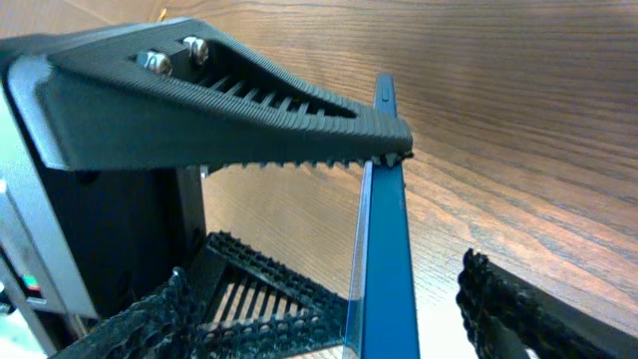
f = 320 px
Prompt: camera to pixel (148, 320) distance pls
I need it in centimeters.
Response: Roughly 7.0 cm from the viewpoint.

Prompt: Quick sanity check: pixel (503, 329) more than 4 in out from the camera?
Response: no

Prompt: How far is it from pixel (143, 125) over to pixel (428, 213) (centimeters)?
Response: approx 24.0 cm

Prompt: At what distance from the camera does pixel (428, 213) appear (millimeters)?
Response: 259 mm from the camera.

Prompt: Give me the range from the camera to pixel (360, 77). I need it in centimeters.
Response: Its depth is about 33.1 cm.

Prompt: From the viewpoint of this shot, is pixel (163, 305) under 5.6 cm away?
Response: no

